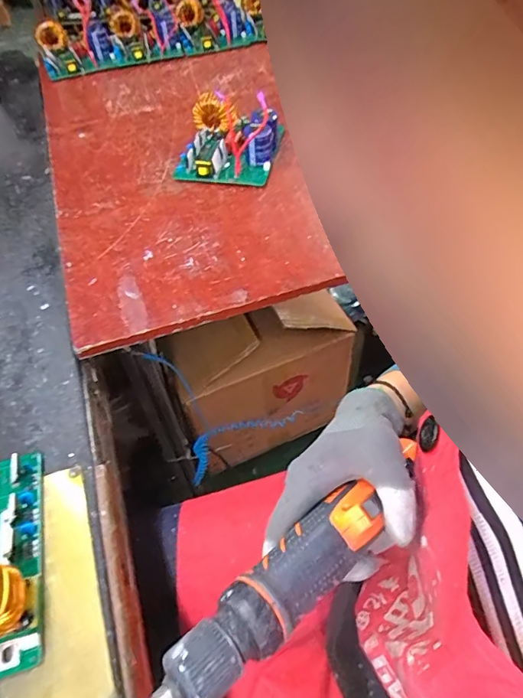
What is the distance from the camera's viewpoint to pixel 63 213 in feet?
1.853

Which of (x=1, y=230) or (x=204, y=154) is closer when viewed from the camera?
(x=1, y=230)

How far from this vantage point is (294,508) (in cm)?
30.1

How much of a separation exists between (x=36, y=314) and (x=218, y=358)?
12.92 inches

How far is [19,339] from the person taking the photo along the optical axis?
0.453 metres

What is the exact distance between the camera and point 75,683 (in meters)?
0.284

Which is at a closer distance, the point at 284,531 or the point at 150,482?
the point at 284,531

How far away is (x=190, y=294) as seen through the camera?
0.466 m

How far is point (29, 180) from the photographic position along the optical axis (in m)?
0.632

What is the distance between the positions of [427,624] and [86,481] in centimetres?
26.3

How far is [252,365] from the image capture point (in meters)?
0.796

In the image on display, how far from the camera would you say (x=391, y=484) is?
286mm

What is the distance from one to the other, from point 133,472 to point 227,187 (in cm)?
81.1

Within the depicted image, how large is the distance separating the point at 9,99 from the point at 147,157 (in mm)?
324

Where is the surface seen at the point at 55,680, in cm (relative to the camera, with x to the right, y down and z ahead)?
(-12.6, 20.3, 28.4)

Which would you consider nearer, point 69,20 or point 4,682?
point 4,682

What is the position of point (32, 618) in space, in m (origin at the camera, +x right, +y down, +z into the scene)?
(-0.149, 0.175, 0.301)

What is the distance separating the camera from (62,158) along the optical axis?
647mm

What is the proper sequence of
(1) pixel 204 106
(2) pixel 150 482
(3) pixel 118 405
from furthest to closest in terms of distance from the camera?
(2) pixel 150 482 > (3) pixel 118 405 > (1) pixel 204 106

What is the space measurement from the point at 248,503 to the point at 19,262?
1.217 ft

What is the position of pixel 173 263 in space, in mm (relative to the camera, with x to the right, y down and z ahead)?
(-95, -92, 498)

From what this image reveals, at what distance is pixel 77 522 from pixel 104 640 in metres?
0.084

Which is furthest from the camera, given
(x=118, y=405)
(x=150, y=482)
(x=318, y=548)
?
(x=150, y=482)
